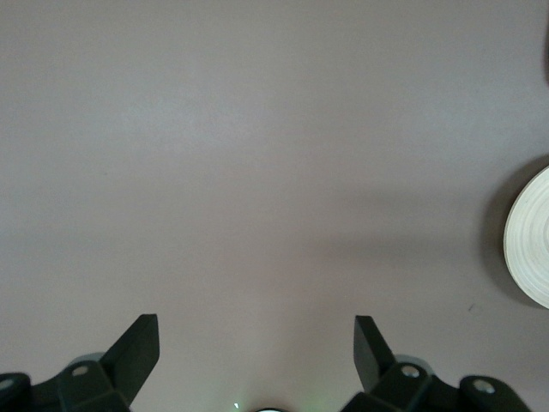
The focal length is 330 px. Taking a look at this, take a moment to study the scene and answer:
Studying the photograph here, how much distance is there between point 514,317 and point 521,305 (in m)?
0.03

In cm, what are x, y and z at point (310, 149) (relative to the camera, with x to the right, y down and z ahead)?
(6.1, -10.9, 60.6)

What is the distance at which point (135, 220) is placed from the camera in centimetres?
64.4

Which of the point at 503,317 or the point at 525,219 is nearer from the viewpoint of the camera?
the point at 525,219

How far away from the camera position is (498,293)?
0.64m

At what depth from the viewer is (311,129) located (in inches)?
23.62

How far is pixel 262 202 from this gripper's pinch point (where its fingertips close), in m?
0.47

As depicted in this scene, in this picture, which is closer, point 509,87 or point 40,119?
point 509,87

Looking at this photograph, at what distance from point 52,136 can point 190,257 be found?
1.137 ft

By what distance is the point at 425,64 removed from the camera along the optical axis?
1.884 feet

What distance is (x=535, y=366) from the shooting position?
2.168ft

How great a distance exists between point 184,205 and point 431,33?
0.54m

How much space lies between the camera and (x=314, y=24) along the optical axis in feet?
1.87

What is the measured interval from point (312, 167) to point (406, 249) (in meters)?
0.24

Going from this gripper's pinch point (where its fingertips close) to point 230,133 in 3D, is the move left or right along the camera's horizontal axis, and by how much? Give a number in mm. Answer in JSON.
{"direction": "left", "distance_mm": 75}

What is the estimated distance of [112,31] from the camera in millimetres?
587

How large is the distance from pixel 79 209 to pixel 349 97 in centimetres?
55.5

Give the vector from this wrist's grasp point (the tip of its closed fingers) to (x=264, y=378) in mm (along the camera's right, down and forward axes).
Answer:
(-16, 291, 526)

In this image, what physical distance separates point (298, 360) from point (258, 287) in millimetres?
177

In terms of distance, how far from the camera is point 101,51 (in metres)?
0.59

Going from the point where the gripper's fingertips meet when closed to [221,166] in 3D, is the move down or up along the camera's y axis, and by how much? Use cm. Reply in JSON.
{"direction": "up", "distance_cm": 14.3}

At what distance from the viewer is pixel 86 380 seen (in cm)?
9.9

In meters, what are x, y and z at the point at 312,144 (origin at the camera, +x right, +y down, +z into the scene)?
(0.064, -0.118, 0.604)

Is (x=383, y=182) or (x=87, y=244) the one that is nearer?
(x=383, y=182)

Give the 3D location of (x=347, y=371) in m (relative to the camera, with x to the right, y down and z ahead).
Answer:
(0.145, 0.332, 0.679)
